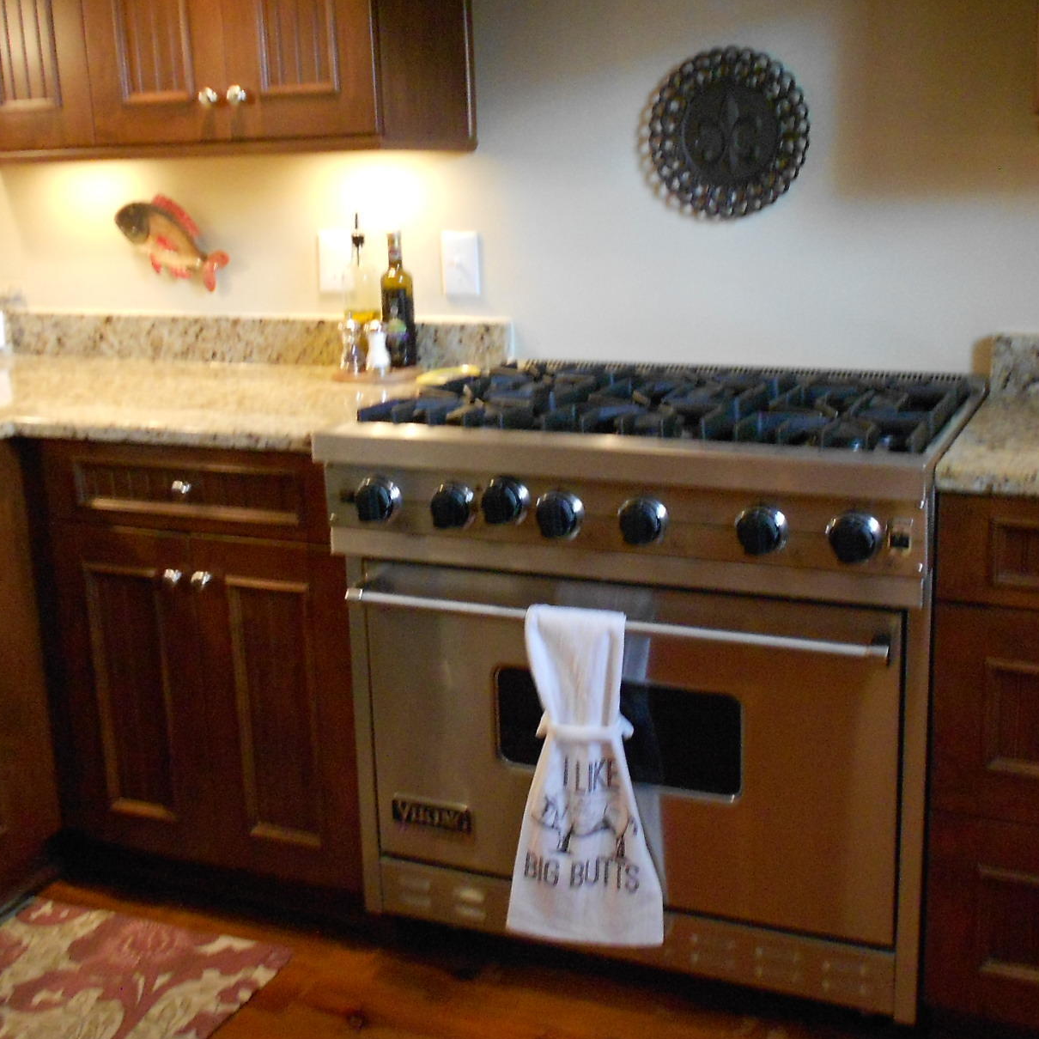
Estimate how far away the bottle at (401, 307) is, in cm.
267.4
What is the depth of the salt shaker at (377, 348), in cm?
263.7
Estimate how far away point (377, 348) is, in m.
2.614
